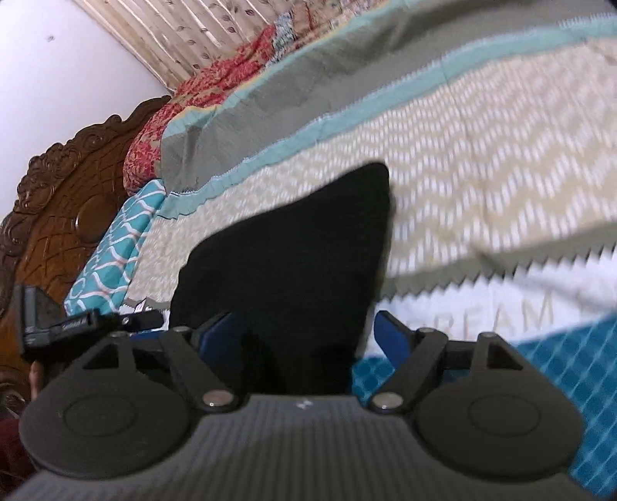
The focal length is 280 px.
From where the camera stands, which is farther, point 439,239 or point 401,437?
point 439,239

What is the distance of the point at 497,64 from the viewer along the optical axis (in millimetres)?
254

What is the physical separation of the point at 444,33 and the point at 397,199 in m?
0.423

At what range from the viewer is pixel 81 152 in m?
0.915

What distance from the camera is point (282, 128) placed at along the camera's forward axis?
2.034 feet

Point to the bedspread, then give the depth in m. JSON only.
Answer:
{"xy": [482, 162], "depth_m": 0.199}

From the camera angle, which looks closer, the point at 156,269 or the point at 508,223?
the point at 508,223

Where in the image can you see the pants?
[292, 262]

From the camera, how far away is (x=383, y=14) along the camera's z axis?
0.446 meters

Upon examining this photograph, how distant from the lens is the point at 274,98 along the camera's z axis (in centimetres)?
67.0

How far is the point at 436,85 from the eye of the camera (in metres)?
0.322

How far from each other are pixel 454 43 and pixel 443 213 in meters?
0.383

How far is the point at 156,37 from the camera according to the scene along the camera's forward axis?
3.607ft

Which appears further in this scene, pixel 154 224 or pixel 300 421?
pixel 154 224

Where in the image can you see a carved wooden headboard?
[57, 216]

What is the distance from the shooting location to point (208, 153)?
0.815 m

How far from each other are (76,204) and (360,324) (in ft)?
4.003

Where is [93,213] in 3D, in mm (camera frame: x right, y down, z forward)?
(-863, -130, 933)

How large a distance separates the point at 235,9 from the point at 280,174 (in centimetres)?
114.8

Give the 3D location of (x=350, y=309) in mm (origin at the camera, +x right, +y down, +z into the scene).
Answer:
(28, 41, 181)
